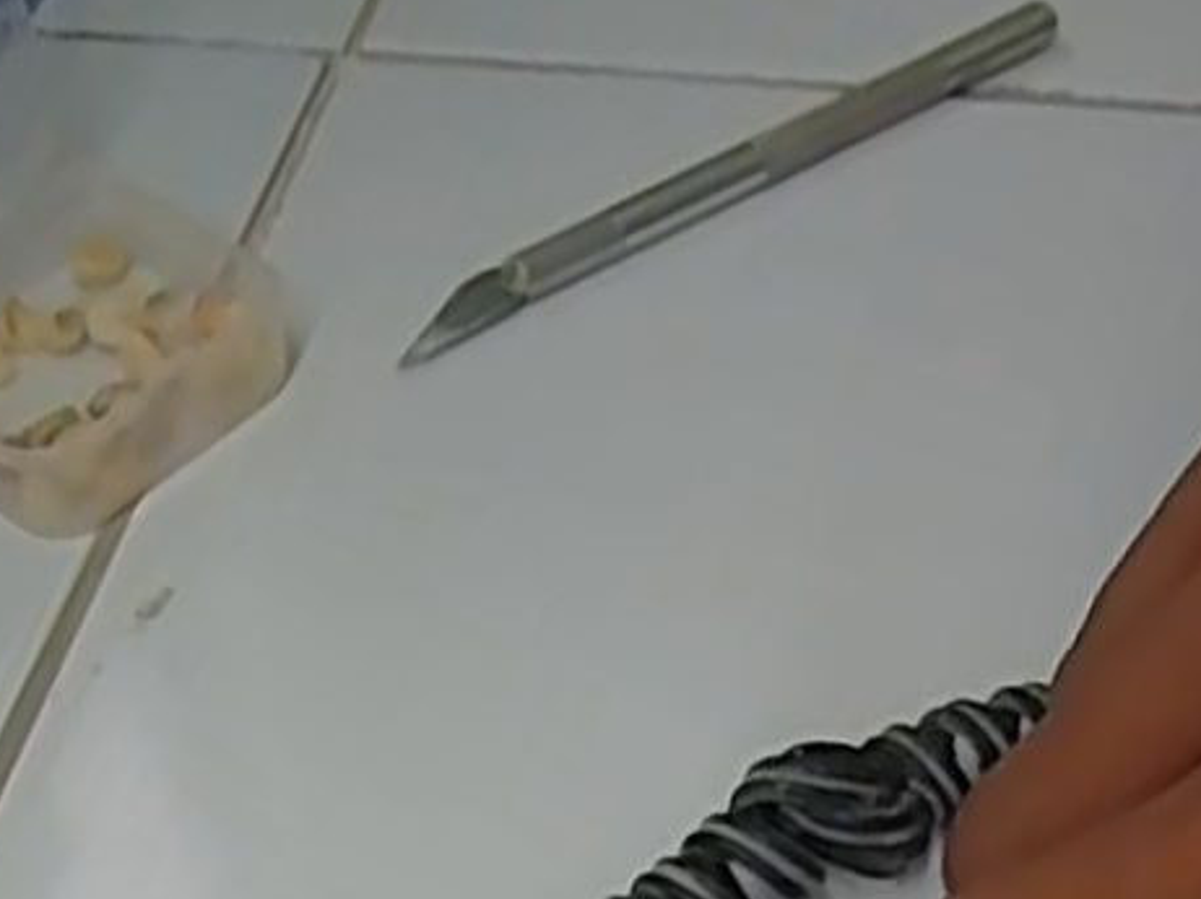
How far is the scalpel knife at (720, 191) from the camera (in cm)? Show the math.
Opposite edges: (421, 333), (1058, 16)
Actual size across the line of sight ≈ 12.1 cm
Apparent size = √((1058 - 421)² + (333 - 16)²) = 712 px
Focal length ≈ 1910 px
Depth = focal length · actual size / apparent size = 1910 · 12.1 / 712 = 32.5 cm
